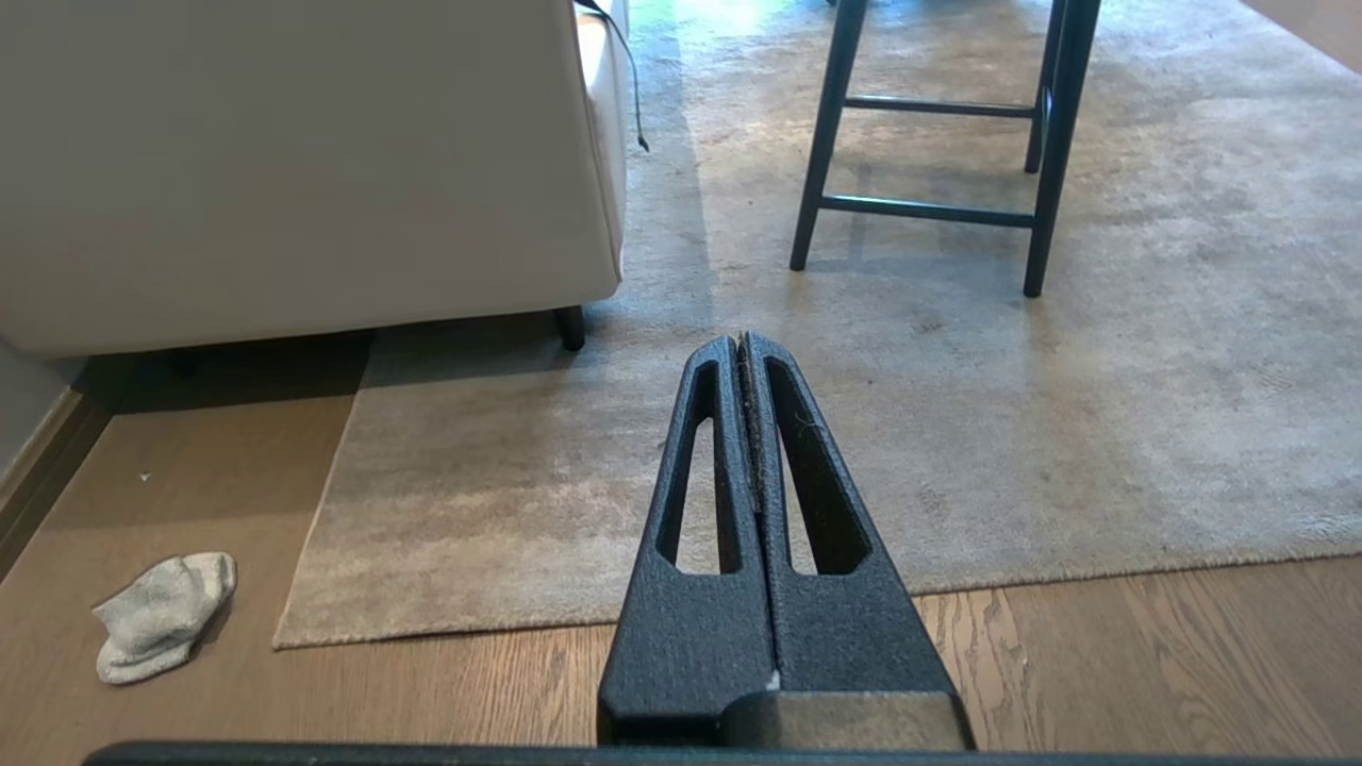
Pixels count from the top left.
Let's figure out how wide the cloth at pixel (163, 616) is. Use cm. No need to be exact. 11 centimeters
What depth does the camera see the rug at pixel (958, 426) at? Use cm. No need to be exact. 92 centimeters
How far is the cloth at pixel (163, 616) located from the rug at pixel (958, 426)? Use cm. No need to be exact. 100 centimeters
